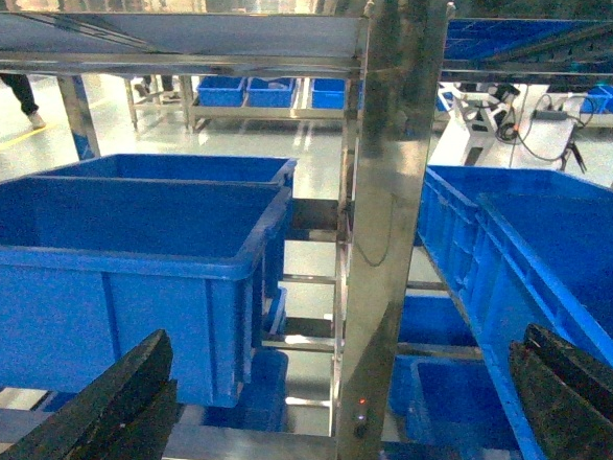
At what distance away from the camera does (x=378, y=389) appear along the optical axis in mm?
321

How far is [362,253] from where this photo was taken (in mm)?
263

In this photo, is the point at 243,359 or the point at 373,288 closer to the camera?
the point at 373,288

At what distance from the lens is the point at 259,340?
0.521 m

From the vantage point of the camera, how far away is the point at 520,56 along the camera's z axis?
491mm

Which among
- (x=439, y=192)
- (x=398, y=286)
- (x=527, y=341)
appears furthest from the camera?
(x=439, y=192)

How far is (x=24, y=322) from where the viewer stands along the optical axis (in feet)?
1.398

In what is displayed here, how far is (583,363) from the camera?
8.1 cm

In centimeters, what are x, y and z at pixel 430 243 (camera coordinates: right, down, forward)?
(25.8, 2.7, 87.5)

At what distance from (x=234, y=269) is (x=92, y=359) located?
0.195 m

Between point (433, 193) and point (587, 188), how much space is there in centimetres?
31.4

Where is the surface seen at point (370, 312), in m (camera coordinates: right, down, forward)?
(0.043, 0.056, 0.286)

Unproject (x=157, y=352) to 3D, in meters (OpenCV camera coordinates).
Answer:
(-0.032, 0.027, 0.091)

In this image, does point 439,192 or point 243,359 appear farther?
point 439,192

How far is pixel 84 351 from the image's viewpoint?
431 mm

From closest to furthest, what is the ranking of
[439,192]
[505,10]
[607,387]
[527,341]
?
[607,387], [527,341], [505,10], [439,192]

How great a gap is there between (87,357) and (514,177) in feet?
3.162

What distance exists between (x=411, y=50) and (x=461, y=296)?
50.1 centimetres

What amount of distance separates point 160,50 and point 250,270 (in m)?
0.276

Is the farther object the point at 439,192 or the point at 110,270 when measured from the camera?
the point at 439,192

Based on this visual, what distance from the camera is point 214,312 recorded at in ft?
1.314

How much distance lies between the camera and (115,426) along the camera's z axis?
75 millimetres

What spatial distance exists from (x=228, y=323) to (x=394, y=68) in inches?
11.10
